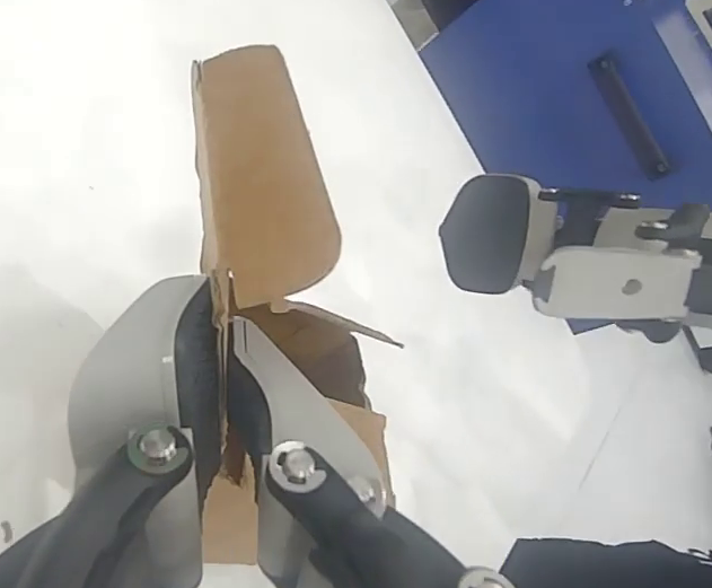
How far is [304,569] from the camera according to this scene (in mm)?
83

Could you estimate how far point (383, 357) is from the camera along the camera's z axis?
37.5 cm

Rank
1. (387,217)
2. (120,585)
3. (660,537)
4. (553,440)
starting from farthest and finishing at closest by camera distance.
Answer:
(660,537) > (553,440) > (387,217) > (120,585)

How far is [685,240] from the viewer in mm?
204

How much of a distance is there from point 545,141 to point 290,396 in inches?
24.69

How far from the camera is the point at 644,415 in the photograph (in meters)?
2.420

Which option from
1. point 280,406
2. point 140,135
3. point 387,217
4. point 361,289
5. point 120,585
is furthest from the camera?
point 387,217

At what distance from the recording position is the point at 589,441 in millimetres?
2031

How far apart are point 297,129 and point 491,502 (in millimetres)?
341

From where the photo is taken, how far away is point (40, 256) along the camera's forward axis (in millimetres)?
230

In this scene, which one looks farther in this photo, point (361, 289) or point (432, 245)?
point (432, 245)

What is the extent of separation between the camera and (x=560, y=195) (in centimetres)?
27.8

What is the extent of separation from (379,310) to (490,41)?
0.433 m

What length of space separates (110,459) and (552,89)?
66.3cm

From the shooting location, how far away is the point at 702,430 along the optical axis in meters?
2.821

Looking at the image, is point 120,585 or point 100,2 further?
point 100,2

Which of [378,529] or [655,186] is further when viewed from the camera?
[655,186]

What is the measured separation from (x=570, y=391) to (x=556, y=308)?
1.297 ft

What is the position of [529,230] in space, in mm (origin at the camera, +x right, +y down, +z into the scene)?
(81, -30, 282)

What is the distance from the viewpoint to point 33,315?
0.715ft

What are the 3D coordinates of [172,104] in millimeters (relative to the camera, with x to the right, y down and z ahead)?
(-111, -117, 322)

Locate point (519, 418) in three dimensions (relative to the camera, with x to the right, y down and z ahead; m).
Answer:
(0.129, 0.100, 0.465)

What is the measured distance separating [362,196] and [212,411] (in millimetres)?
327
